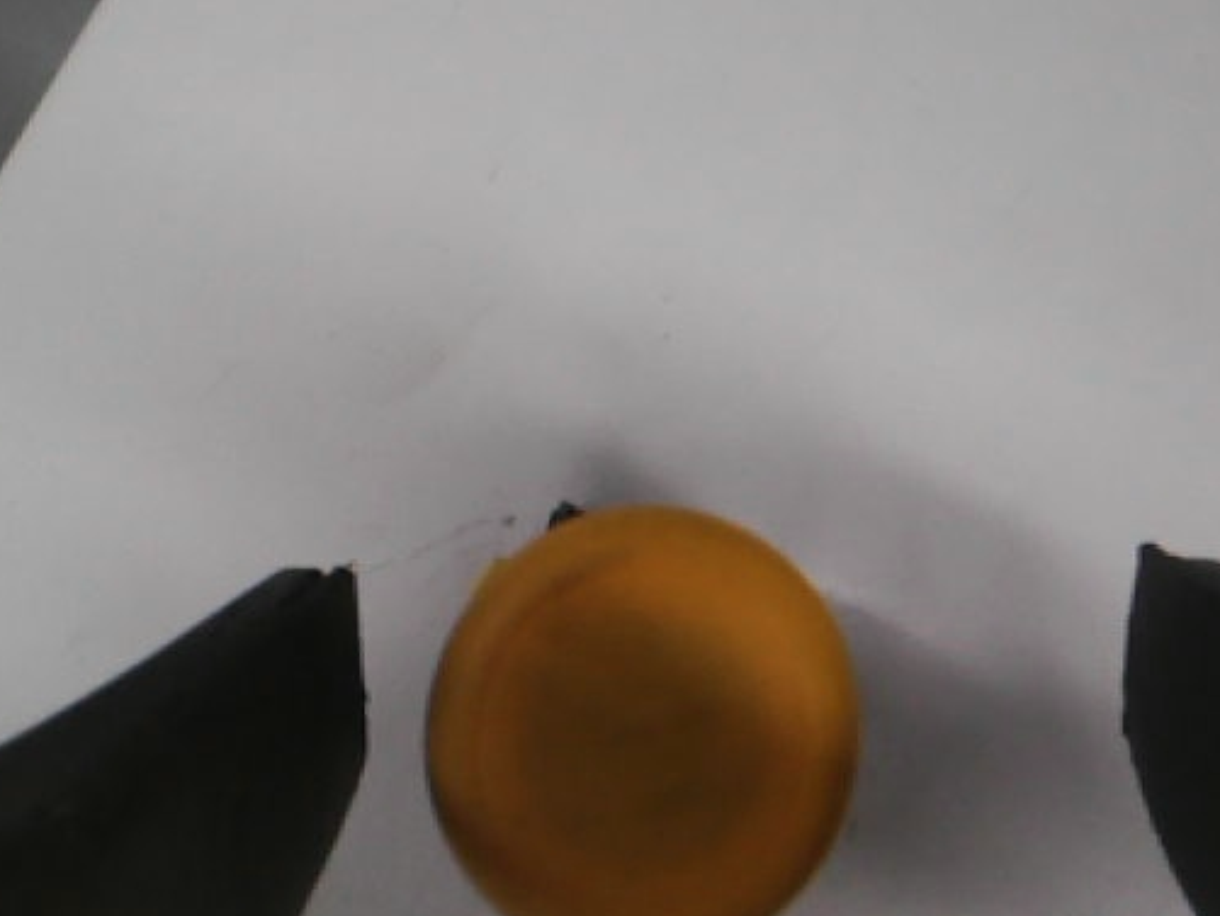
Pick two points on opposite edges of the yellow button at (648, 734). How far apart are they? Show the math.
Real size ~ 3.8 cm
Edges: (428, 734), (856, 734)
Apparent size = 856 - 428 = 428 px
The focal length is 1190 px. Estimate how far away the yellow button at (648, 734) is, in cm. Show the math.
Depth = focal length * real size / apparent size = 1190 * 3.8 / 428 = 10.6 cm
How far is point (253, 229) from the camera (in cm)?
18.3
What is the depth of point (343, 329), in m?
0.182
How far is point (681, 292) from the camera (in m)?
0.187
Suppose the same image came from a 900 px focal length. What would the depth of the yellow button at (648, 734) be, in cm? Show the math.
Depth = focal length * real size / apparent size = 900 * 3.8 / 428 = 8.0 cm
